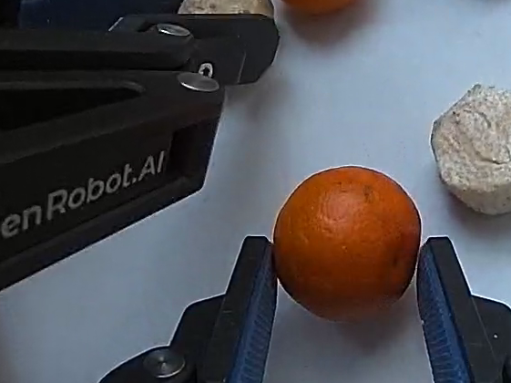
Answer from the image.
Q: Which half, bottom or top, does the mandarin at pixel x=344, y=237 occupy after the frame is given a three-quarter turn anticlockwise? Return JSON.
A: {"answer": "bottom"}
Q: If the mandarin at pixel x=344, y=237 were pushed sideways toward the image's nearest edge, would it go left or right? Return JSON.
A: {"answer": "right"}
